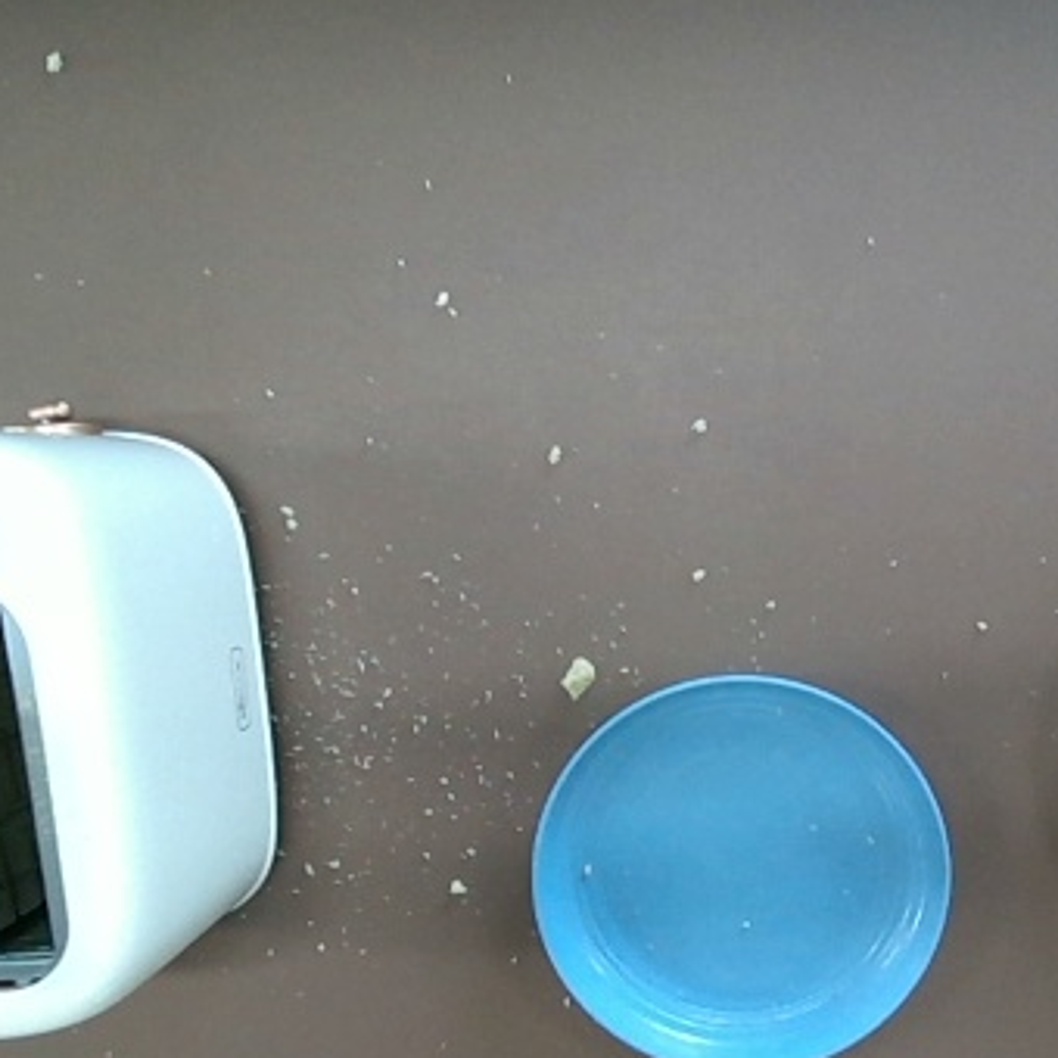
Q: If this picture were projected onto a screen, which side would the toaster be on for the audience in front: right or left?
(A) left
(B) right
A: A
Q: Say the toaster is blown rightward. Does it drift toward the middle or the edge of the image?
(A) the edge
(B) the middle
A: B
